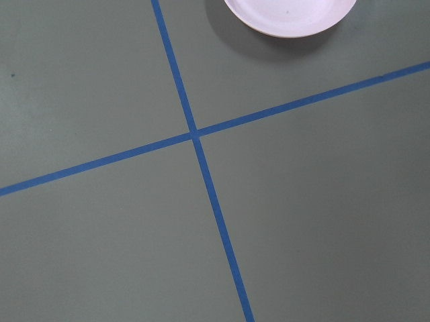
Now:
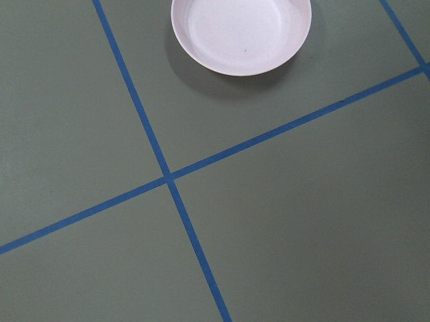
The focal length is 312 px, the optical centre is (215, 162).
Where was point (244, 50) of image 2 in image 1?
[286, 11]
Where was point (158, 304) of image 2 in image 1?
[172, 255]
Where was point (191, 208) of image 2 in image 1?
[213, 167]
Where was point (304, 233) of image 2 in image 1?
[324, 204]
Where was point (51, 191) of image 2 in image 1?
[75, 133]
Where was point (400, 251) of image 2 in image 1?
[417, 234]
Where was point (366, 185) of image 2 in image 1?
[392, 165]
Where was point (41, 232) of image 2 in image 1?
[62, 173]
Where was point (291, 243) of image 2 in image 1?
[309, 213]
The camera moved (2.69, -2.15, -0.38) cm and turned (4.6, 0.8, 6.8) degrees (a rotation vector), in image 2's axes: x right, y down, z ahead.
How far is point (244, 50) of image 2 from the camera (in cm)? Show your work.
Match in image 1: (286, 11)
Lens distortion: small
Without the rotation = (286, 11) rotated by (-4.6, -0.8, -6.8) degrees = (263, 34)
Shift in x = 263 − 244 = 19 px
Pixels from centre = 263 − 215 = 48 px
Depth = (focal length × move right − pixels from centre × move ahead) / shift = (312 × 2.69 − 48 × (-0.38)) / 19 = (839.28 − (-18.24)) / 19 = 857.52 / 19 = 45.1 cm
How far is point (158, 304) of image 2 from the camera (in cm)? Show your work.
Match in image 1: (172, 255)
Lens distortion: small
Without the rotation = (172, 255) rotated by (-4.6, -0.8, -6.8) degrees = (179, 288)
Shift in x = 179 − 158 = 21 px
Pixels from centre = 179 − 215 = -36 px
Depth = (focal length × move right − pixels from centre × move ahead) / shift = (312 × 2.69 − (-36) × (-0.38)) / 21 = (839.28 − 13.68) / 21 = 825.6 / 21 = 39.3 cm
